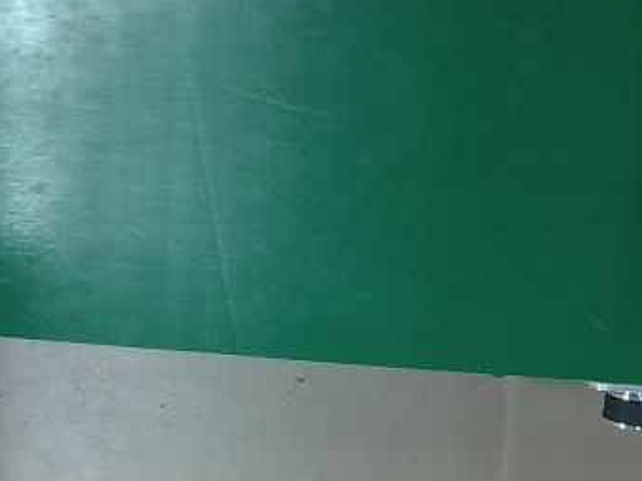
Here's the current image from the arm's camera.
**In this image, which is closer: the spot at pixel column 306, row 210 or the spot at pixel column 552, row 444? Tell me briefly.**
Looks like the spot at pixel column 306, row 210.

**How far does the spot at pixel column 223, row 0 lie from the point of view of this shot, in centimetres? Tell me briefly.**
Roughly 31.3 centimeters.

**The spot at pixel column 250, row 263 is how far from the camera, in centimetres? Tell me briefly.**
Somewhere near 32.6 centimeters.

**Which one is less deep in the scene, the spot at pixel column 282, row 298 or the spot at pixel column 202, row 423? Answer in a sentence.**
It's the spot at pixel column 282, row 298.

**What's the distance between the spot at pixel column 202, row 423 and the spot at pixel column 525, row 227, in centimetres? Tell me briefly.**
Roughly 18.9 centimeters in a straight line.

